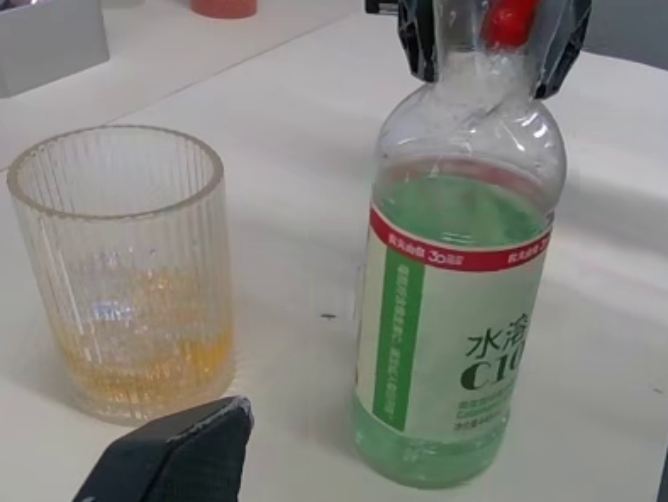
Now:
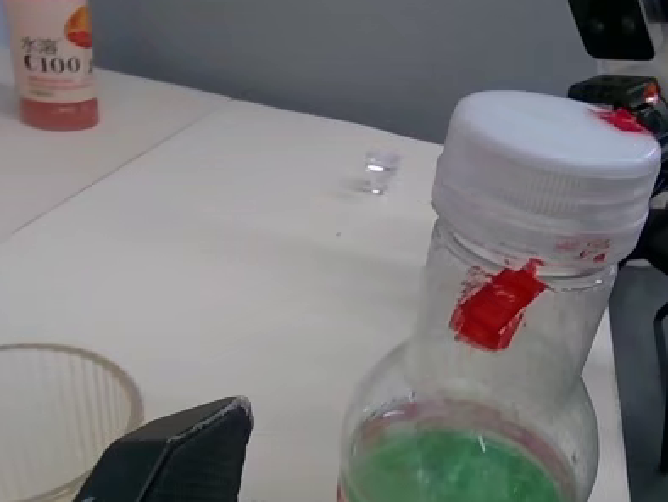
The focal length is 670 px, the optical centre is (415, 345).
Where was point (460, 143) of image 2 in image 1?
out of view
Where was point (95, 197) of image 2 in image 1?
[242, 73]
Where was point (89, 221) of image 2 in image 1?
[233, 91]
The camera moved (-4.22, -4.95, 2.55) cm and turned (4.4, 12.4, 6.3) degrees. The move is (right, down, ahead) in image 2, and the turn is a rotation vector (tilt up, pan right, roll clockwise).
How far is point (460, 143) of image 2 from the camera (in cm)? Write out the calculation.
Match in image 1: out of view, so can't triangulate
Depth ≈ 11.9 cm
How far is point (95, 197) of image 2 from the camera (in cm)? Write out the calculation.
Match in image 1: (242, 73)
Lens distortion: small
Corrected for the turn = (242, 73) rotated by (-4.4, -12.4, -6.3) degrees = (54, 140)
Disparity in y = 140 − 197 = -57 px
Pixels from centre = 140 − 345 = -205 px
Depth = (focal length × move down − pixels from centre × move ahead) / disparity = (670 × (-4.95) − (-205) × 2.55) / (-57) = (-3316.5 − (-522.75)) / (-57) = -2793.75 / (-57) = 49.0 cm
